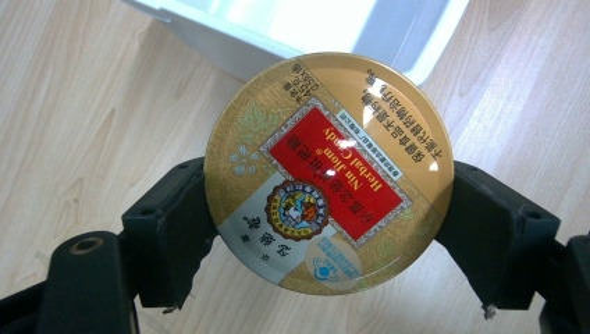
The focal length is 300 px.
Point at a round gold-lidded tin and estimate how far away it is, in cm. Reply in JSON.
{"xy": [329, 162], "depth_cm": 8.0}
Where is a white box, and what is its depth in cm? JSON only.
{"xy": [248, 34], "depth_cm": 13.3}
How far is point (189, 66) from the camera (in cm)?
27.4
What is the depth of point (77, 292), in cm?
5.1
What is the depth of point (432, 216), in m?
0.083
